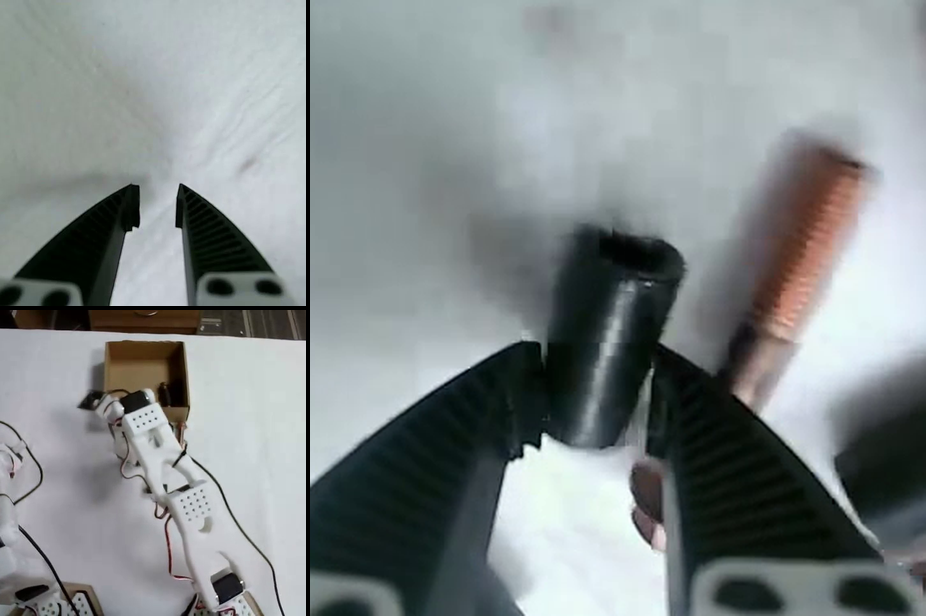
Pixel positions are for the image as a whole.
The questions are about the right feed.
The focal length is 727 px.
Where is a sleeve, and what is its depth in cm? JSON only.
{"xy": [609, 316], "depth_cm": 11.1}
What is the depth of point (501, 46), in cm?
10.4
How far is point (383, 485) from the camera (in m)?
0.096
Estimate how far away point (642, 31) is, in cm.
10.2
